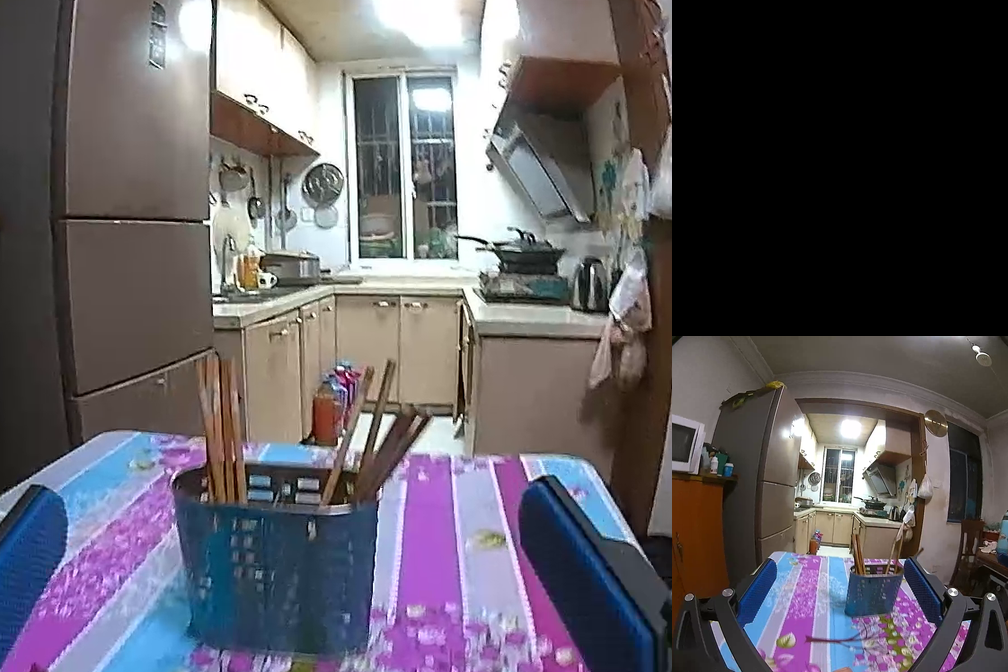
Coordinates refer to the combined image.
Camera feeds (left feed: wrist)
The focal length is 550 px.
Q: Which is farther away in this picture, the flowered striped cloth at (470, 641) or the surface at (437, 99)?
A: the surface at (437, 99)
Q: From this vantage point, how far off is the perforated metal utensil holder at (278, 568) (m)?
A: around 0.36 meters
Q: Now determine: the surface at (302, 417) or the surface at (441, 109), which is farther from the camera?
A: the surface at (441, 109)
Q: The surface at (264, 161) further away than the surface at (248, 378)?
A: yes
